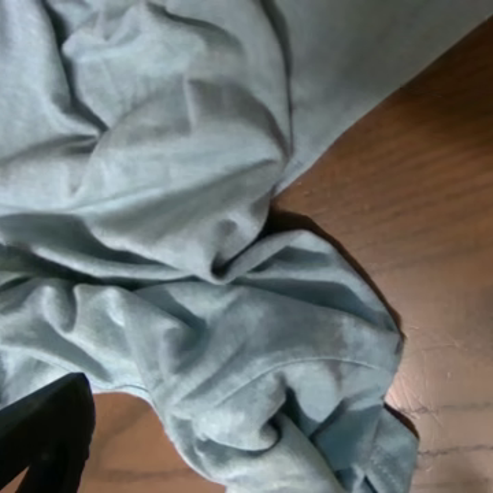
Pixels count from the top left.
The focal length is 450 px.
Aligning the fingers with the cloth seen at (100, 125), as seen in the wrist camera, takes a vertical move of 3 cm up.
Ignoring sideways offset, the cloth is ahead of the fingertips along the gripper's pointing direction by 15 cm.
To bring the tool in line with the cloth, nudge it left.
